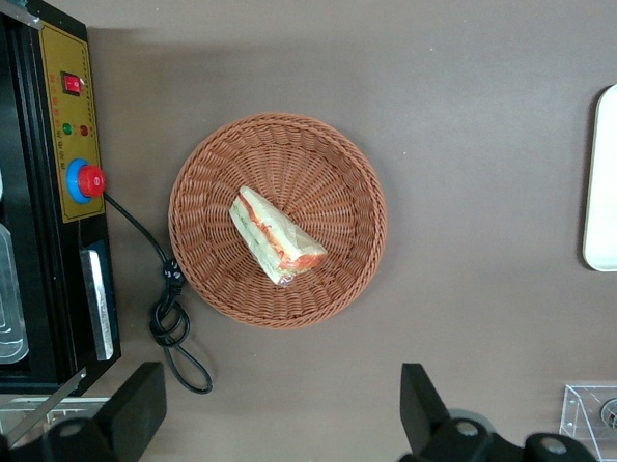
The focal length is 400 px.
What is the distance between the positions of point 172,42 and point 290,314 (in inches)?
16.09

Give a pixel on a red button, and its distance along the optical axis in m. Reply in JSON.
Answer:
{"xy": [90, 179], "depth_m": 0.515}

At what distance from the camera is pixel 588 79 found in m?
0.54

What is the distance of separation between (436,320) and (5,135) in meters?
0.60

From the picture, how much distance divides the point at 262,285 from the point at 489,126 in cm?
39.5

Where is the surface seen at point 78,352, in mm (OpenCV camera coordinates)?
(-294, 156, 512)

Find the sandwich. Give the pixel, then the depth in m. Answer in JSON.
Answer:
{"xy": [277, 236], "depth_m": 0.491}

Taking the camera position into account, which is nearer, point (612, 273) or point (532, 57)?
point (532, 57)

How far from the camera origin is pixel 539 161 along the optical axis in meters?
0.56

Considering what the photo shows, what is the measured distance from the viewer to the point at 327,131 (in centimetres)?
51.4

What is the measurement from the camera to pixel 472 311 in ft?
1.99

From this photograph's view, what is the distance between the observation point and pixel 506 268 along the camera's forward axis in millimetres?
594

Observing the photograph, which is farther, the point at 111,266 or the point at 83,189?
the point at 111,266

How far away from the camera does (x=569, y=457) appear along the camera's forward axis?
3.52 inches

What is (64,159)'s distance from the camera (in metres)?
0.49

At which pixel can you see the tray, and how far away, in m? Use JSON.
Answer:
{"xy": [616, 177], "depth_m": 0.559}

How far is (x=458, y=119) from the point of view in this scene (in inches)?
22.00

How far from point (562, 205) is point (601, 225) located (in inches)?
2.53

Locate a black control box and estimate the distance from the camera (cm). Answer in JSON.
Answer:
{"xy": [44, 194], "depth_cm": 46.8}

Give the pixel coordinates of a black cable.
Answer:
[166, 298]

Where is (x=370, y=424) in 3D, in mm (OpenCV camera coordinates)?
(102, 317, 647)
